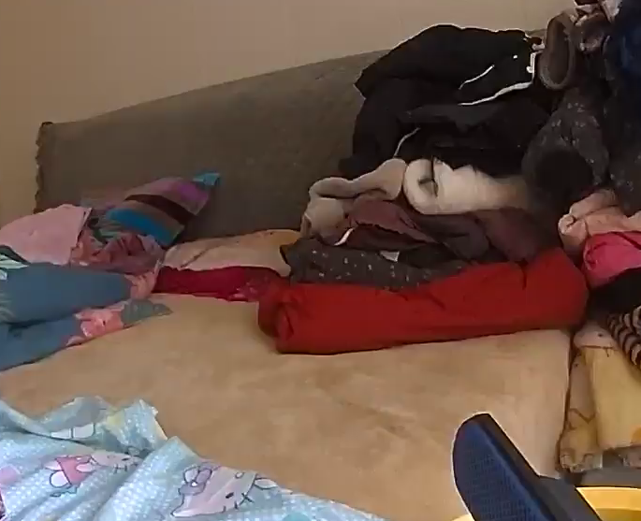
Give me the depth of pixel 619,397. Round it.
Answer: about 0.73m
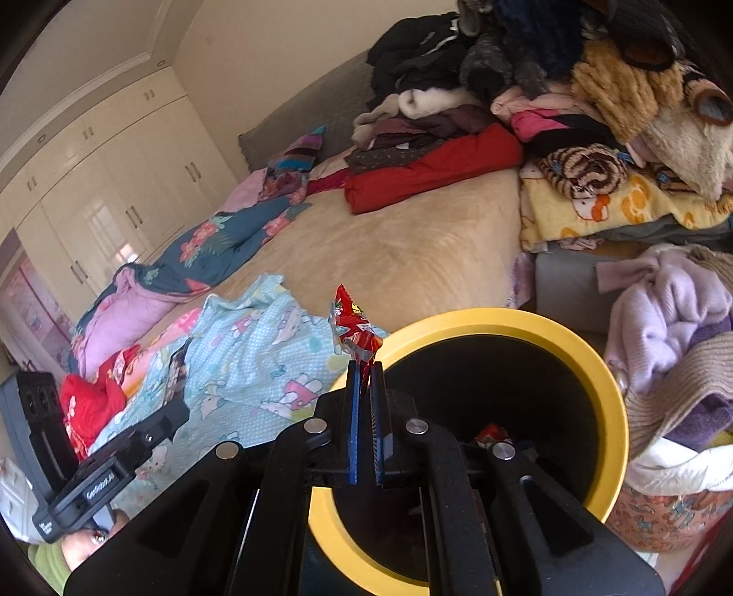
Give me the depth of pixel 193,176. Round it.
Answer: about 2.38m
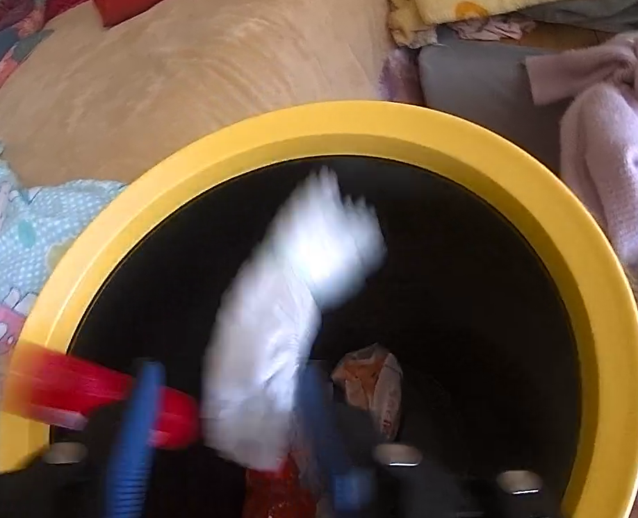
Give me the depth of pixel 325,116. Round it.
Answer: about 0.20m
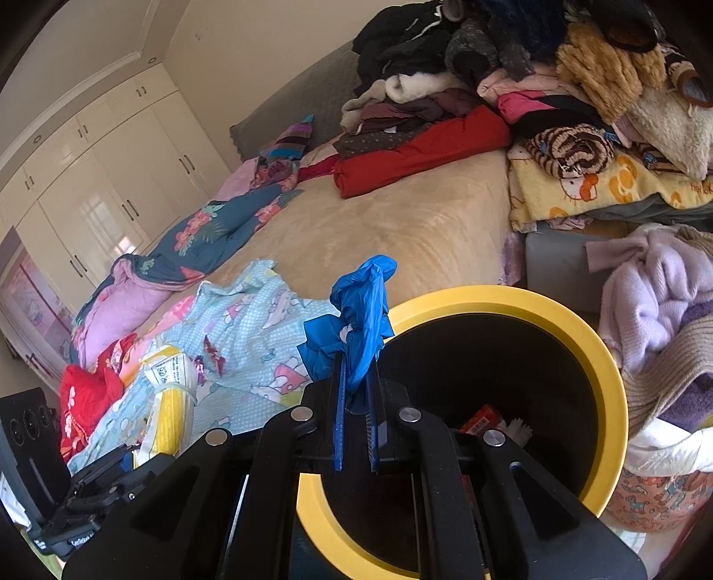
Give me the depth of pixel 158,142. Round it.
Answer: about 2.03m
